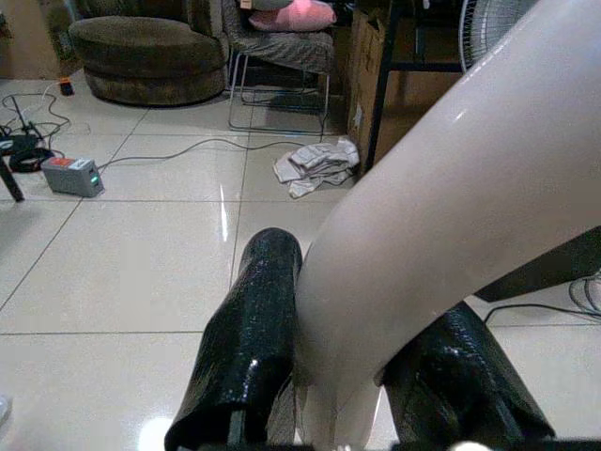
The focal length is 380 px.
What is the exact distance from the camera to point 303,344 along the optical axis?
0.222 feet

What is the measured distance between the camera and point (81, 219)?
3.684 feet

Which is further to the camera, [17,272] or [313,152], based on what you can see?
[313,152]

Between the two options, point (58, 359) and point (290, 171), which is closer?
point (58, 359)

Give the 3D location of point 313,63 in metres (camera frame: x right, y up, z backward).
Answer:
(0.045, 0.612, -1.478)

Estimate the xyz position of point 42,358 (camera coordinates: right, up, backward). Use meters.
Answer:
(-0.531, -0.282, -0.777)

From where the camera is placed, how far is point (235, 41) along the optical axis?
1.456m

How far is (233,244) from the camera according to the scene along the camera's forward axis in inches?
41.71

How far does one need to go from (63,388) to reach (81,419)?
0.082m

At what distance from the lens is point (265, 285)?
0.217 ft

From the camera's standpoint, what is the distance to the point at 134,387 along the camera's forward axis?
0.738 meters

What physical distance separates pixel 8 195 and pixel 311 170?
97.3 centimetres

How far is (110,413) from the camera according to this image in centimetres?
69.6

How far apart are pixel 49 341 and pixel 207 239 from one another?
0.433 metres

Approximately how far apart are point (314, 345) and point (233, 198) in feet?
3.924

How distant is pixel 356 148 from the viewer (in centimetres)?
132.7

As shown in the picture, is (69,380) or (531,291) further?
(531,291)
